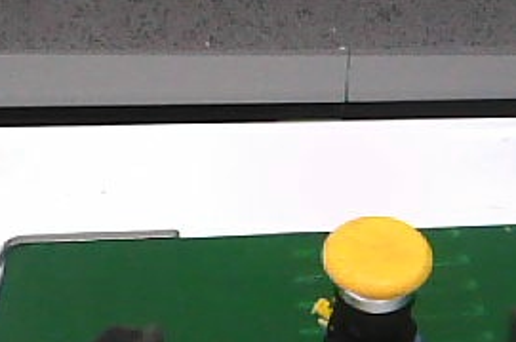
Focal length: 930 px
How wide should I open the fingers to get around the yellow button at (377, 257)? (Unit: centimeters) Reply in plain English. The width across the yellow button at (377, 257) works out to 3.8 cm.
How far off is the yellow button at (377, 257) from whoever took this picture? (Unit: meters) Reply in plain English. The distance between the lens and the yellow button at (377, 257) is 0.322 m.
